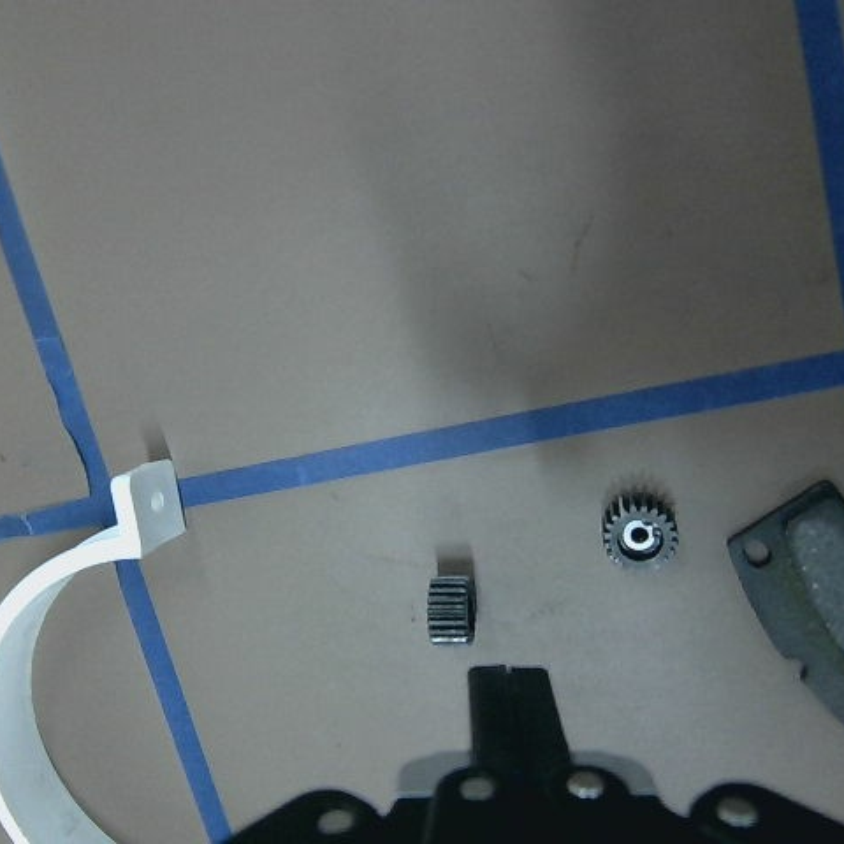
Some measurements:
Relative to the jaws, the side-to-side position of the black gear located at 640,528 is 5 centimeters right.
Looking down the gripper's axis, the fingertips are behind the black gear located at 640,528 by 10 centimeters.
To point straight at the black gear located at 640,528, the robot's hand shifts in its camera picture up.
